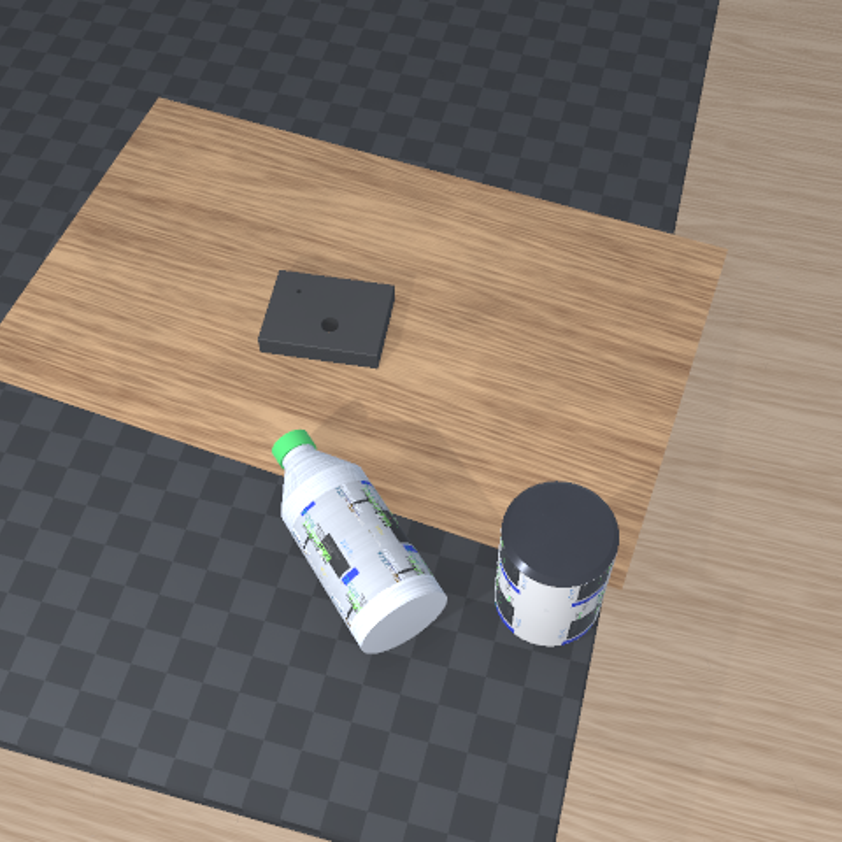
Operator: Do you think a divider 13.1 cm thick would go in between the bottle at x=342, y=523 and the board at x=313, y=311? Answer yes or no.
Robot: no
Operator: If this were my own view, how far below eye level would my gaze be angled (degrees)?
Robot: 58
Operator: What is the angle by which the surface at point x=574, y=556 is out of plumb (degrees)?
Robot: 90
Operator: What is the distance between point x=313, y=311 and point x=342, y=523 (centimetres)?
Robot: 22.3
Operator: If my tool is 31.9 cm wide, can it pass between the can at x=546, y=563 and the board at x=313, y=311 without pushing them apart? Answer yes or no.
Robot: no
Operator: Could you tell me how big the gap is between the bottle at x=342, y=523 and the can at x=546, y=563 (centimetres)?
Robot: 3.5
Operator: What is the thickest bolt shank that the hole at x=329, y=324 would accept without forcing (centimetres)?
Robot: 1.4
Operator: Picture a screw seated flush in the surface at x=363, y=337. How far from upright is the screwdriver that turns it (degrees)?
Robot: 0
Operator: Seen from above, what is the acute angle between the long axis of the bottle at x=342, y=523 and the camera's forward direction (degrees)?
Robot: 30
